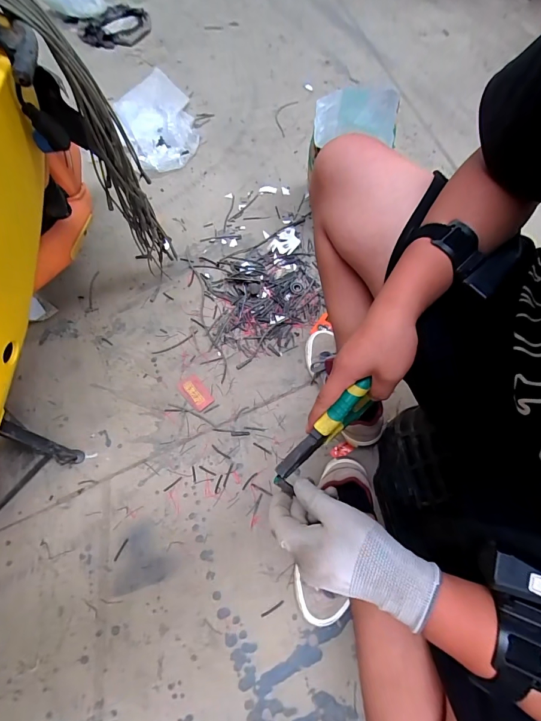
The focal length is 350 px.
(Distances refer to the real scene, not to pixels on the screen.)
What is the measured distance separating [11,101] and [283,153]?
869mm

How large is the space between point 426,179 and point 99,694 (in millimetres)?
907

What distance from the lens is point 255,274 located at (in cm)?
91.2

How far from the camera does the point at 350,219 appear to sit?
17.79 inches

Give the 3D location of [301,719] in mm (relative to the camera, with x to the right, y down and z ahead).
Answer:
(48, 557, 547)

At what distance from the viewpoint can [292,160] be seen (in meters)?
1.11

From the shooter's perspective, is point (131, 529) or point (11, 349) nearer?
point (11, 349)

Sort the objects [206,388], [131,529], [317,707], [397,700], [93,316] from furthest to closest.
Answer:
[93,316], [206,388], [131,529], [317,707], [397,700]

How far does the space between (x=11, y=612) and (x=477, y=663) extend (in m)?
0.73

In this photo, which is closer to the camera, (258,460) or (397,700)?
(397,700)

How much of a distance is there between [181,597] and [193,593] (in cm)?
2.1

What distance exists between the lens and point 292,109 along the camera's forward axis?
4.047 feet

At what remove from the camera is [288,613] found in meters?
0.61

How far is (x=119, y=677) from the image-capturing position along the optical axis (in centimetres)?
57.4

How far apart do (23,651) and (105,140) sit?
0.84 meters

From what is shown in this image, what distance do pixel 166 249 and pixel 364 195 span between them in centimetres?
61.0

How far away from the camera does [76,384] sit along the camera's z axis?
0.80 metres

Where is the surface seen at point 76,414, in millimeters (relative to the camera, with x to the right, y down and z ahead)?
(-423, 117, 771)

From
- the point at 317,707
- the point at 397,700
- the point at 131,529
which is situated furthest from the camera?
the point at 131,529

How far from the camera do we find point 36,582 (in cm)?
63.2

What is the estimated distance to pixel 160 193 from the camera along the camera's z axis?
1045 millimetres

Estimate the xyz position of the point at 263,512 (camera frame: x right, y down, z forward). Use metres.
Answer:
(-0.013, 0.289, 0.670)

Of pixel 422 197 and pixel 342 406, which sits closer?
pixel 342 406
